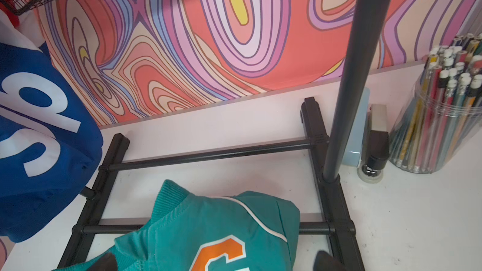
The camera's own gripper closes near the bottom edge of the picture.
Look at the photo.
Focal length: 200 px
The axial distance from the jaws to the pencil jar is 201 mm.
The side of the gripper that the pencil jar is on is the right.
